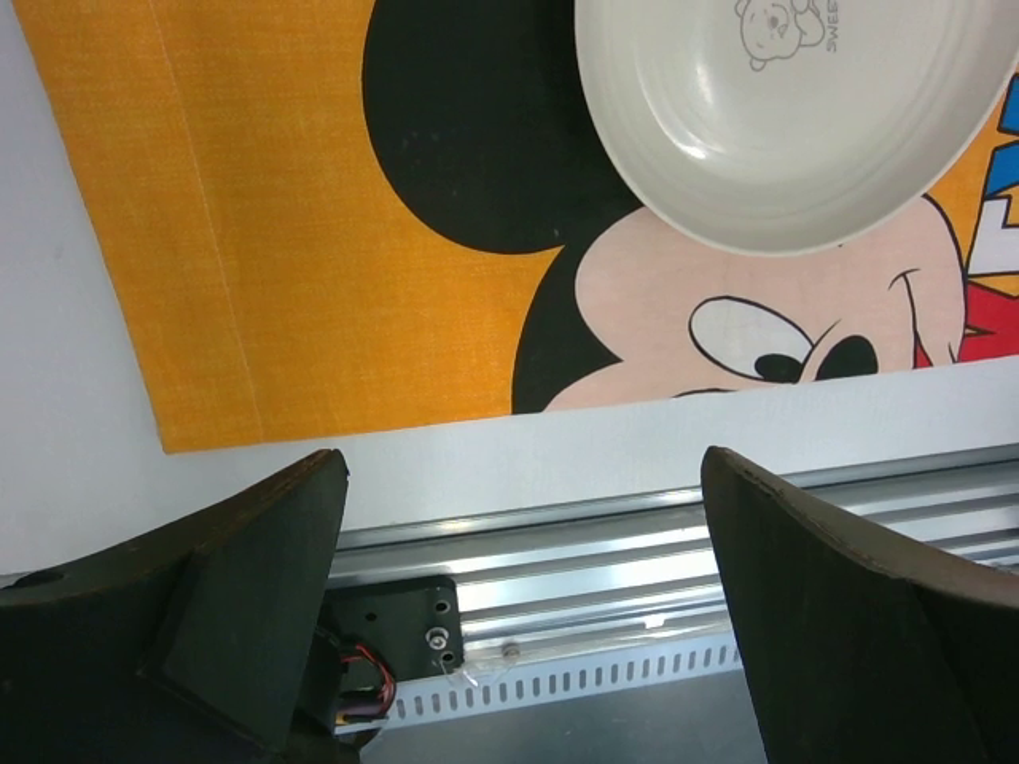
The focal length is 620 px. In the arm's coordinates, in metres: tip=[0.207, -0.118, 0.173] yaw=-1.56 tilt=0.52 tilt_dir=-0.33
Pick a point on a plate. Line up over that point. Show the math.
Plate: pixel (788, 112)
Where the gripper would land: (462, 301)
Error right in the picture ≈ 0.151 m
Error up in the picture ≈ 0.081 m
Picture right, in the arm's axes = (cos(yaw), sin(yaw)) = (cos(-1.56), sin(-1.56)) = (0.011, -1.000)
Picture up, in the arm's axes = (-sin(yaw), cos(yaw)) = (1.000, 0.011)
Move = error right * picture right + error up * picture up = 0.151 * (0.011, -1.000) + 0.081 * (1.000, 0.011) = (0.083, -0.150) m
Goal = tip + move = (0.207, -0.118) + (0.083, -0.150) = (0.290, -0.268) m
Length of the move = sqrt(0.083^2 + (-0.150)^2) = 0.171 m
Lined up to begin with (within 0.02 m)? 0.171 >= 0.02, so no
